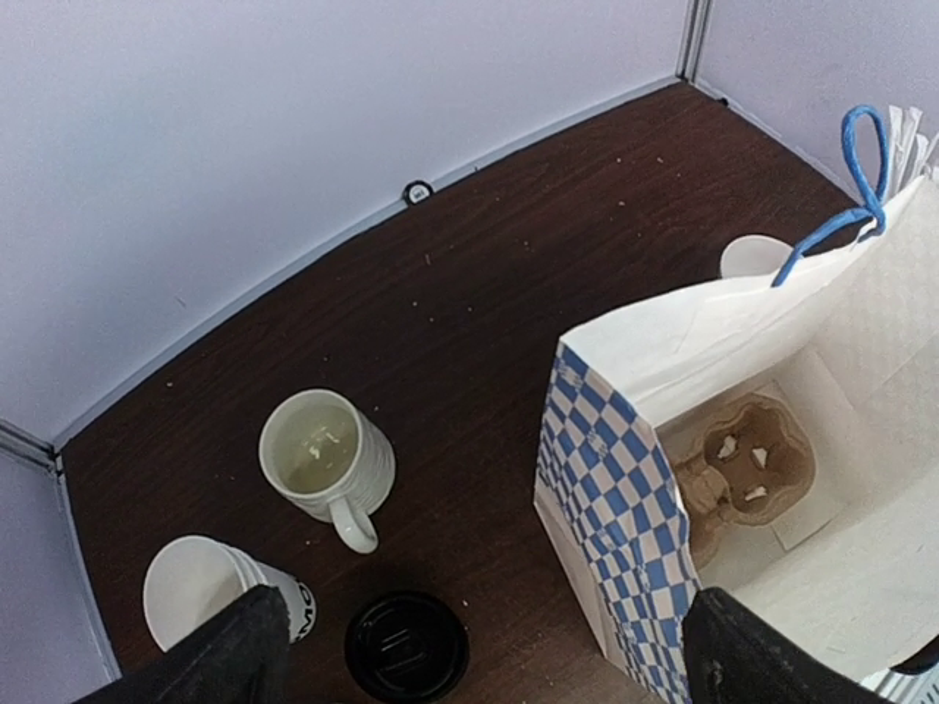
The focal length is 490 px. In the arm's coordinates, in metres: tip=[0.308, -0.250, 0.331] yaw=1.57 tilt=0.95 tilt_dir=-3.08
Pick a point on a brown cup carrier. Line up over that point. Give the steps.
Brown cup carrier: at (748, 470)
Spot straight below the gripper: (518, 623)
Error right in the picture ≈ 0.219 m
Error up in the picture ≈ 0.120 m
Picture right, in the arm's axes = (cos(yaw), sin(yaw)) = (cos(1.57), sin(1.57)) = (0.001, 1.000)
Picture up, in the arm's axes = (-sin(yaw), cos(yaw)) = (-1.000, 0.001)
Move = error right × picture right + error up × picture up = 0.219 × (0.001, 1.000) + 0.120 × (-1.000, 0.001) = (-0.120, 0.219) m
Target = tip + move = (0.308, -0.250) + (-0.120, 0.219) = (0.188, -0.031) m
Distance to move = √((-0.120)² + 0.219²) = 0.250 m
Lined up already (within 0.02 m)? 0.250 ≥ 0.02, so no
